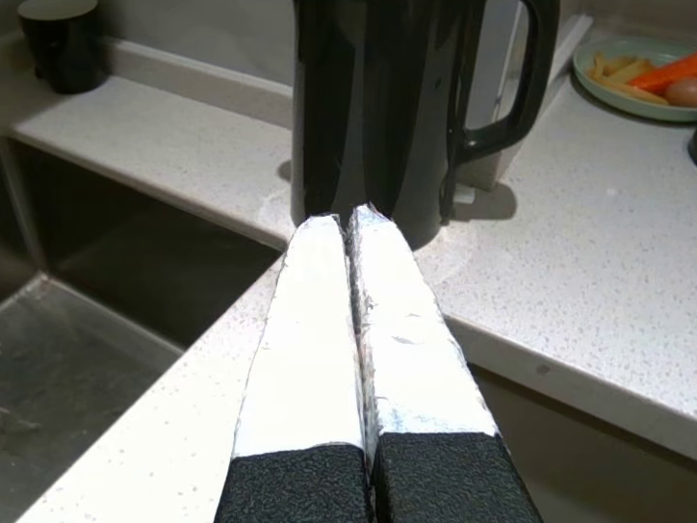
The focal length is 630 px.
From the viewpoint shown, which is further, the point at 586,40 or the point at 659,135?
the point at 586,40

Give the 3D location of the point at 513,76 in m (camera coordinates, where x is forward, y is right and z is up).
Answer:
(0.582, 0.147, 0.167)

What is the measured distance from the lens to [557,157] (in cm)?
67.2

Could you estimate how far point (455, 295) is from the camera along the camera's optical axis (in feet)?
1.67

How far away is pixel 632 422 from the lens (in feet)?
1.51

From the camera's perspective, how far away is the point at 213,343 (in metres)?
0.45

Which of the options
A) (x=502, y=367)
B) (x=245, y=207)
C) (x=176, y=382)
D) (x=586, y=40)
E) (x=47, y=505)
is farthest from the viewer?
(x=586, y=40)

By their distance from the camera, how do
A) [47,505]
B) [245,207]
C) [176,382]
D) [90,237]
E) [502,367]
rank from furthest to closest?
1. [90,237]
2. [245,207]
3. [502,367]
4. [176,382]
5. [47,505]

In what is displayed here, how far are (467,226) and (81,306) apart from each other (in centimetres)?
48.5

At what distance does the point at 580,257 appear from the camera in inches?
21.86

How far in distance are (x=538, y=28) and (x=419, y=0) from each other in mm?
104

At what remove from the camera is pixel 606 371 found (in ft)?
1.52

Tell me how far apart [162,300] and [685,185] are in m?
0.56

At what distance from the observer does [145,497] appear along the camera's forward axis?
35.0cm

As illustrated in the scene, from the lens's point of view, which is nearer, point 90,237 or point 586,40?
point 90,237

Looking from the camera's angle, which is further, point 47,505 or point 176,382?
point 176,382

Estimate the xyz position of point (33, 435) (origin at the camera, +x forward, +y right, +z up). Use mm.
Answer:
(623, -332, -184)

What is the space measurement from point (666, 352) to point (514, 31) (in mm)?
283

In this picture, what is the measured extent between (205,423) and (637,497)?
34.4 cm

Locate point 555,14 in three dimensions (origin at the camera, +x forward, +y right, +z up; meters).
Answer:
(0.453, 0.143, 0.172)

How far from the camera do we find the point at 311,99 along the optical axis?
0.47m

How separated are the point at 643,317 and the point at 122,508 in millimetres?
403

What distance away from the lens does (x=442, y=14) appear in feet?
1.38
